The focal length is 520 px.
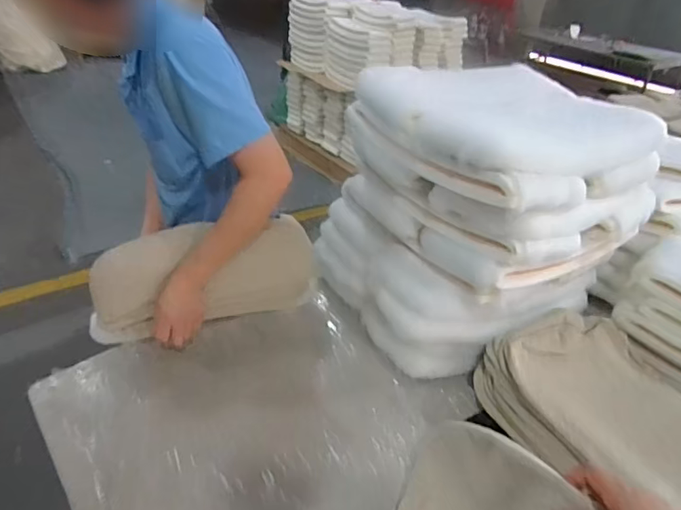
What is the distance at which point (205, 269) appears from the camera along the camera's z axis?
100.8cm

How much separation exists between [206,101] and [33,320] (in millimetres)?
1948

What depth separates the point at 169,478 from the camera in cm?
83.5

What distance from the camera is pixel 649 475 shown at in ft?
2.539

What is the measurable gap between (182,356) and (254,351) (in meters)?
0.150

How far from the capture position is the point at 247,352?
3.589 ft

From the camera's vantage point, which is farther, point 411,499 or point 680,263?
point 680,263

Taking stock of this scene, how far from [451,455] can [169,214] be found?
2.486ft

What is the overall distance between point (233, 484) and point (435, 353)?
0.439 m

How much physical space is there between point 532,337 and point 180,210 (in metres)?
0.759

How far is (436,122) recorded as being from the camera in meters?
0.989

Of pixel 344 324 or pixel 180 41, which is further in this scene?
pixel 344 324

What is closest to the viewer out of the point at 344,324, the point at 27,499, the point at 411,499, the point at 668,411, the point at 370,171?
the point at 411,499

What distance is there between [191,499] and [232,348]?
1.114 ft

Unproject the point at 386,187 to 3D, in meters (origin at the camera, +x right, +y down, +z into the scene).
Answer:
(0.095, -0.138, 1.064)

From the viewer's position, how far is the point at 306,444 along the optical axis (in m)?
0.924

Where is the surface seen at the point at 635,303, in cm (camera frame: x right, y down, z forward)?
(59.0, 9.8, 103.4)

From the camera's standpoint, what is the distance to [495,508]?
622 mm

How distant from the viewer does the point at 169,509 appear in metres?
0.791

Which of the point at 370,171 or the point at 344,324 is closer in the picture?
the point at 370,171

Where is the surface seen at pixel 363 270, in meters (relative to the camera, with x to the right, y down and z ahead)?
(0.050, 0.034, 1.139)

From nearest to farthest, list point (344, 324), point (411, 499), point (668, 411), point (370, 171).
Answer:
point (411, 499), point (668, 411), point (370, 171), point (344, 324)

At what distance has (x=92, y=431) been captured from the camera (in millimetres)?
882
